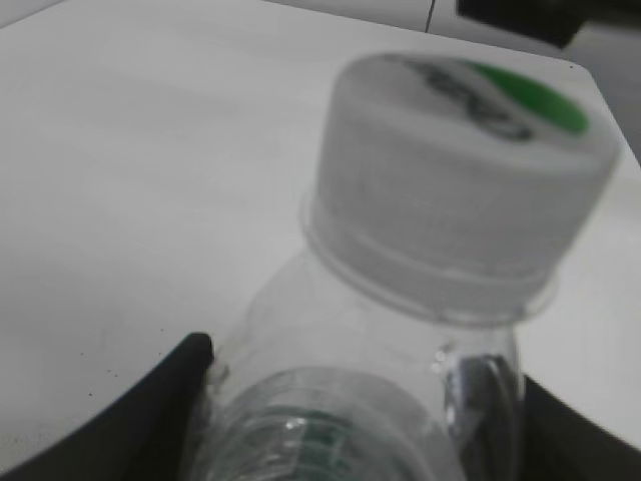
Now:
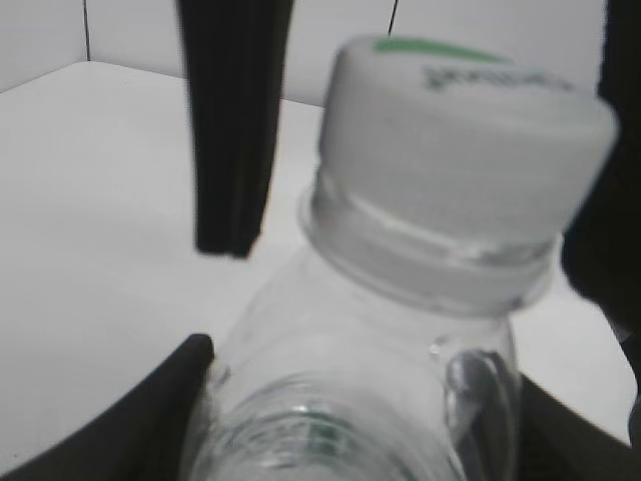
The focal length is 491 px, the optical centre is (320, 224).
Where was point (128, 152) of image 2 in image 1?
[181, 75]
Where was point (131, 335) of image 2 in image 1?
[196, 254]
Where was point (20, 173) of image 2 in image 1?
[78, 96]
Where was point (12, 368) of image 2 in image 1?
[86, 281]
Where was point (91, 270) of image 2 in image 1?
[154, 190]
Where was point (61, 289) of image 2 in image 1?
[126, 208]
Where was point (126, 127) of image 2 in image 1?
[178, 49]
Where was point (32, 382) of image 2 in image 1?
[106, 295]
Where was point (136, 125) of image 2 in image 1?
[188, 47]
